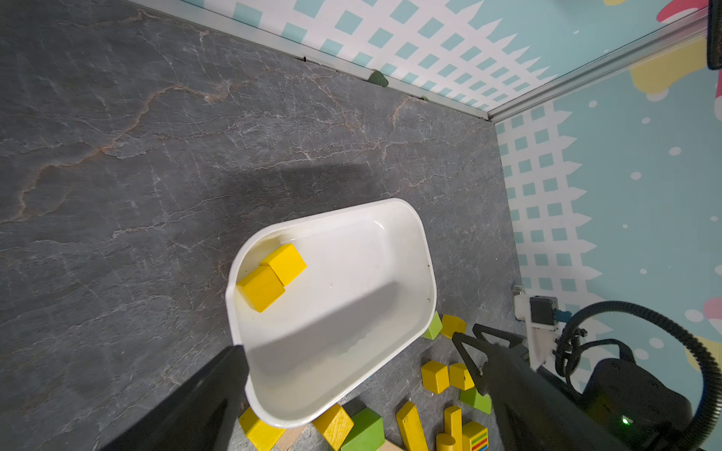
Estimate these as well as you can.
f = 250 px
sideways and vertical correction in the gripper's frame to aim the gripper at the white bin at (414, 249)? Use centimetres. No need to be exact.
right by 7 centimetres / down by 11 centimetres
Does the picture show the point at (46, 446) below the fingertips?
yes
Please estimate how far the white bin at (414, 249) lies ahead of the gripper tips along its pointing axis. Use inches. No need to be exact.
9 inches
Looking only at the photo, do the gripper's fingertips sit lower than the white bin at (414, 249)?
yes
